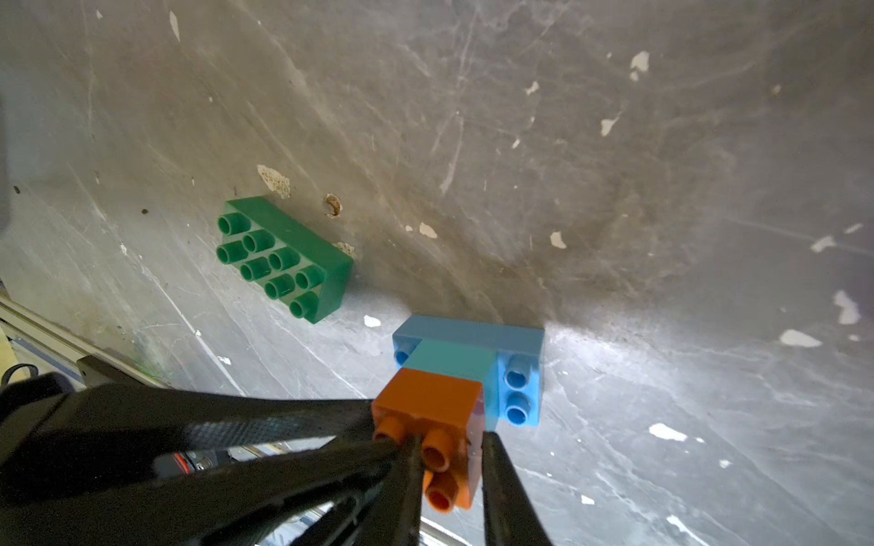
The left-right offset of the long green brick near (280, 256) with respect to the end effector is 3 inches left.
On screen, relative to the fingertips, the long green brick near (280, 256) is higher.
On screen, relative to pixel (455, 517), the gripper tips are higher.
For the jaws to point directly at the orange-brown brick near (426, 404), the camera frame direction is up.
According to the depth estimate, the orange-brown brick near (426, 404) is 4 inches from the camera.
